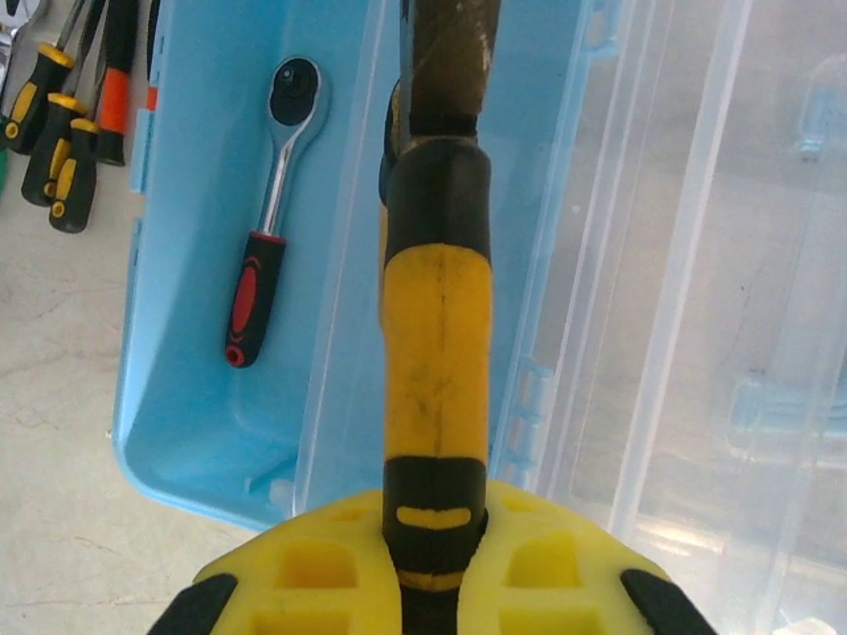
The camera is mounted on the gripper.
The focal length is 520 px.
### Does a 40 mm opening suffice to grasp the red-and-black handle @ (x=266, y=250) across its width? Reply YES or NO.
YES.

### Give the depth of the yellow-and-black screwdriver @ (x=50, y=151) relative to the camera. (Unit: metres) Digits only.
0.278

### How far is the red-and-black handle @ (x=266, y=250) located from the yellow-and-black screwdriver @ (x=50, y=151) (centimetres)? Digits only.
14.3

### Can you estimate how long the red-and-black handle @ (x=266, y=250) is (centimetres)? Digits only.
6.5

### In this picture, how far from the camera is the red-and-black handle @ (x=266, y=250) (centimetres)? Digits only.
24.7

